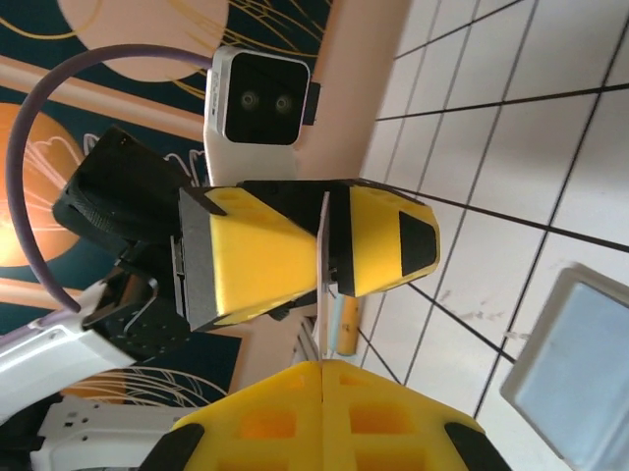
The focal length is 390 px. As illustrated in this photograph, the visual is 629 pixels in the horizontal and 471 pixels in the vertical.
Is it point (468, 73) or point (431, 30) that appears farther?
point (431, 30)

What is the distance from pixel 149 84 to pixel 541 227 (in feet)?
1.991

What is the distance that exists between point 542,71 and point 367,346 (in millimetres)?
357

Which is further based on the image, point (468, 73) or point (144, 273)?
point (468, 73)

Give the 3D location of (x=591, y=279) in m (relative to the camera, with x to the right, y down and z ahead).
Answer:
(0.175, 0.025, 0.242)

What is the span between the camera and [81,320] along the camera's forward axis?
0.286m

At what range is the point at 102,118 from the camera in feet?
2.047

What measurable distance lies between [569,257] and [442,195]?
172 mm

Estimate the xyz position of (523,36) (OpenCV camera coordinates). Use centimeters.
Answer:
(19.0, -18.4, 34.8)

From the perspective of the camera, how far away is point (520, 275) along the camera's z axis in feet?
0.971

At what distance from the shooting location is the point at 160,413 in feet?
1.400

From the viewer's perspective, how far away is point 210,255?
0.431 ft

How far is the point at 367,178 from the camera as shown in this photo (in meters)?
0.633

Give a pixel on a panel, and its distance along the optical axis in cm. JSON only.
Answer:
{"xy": [580, 363], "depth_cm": 22.9}

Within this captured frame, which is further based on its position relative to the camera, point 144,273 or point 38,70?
point 38,70

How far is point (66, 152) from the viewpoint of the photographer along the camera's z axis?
2.045 ft

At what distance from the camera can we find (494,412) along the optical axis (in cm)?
29.0

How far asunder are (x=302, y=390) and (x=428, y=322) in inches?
13.57
